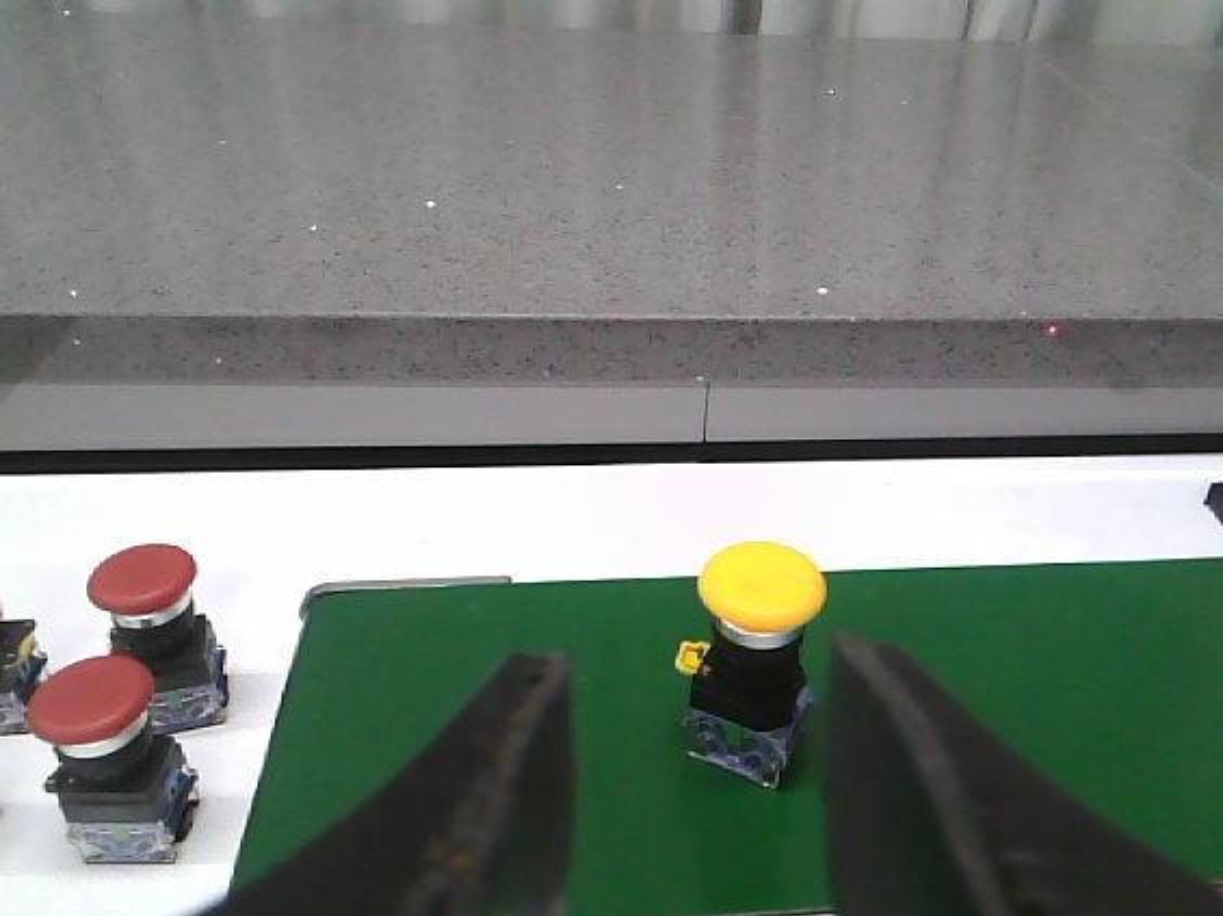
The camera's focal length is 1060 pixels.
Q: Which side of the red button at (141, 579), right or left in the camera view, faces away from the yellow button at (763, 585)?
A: left
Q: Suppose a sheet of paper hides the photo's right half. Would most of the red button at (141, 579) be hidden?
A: no
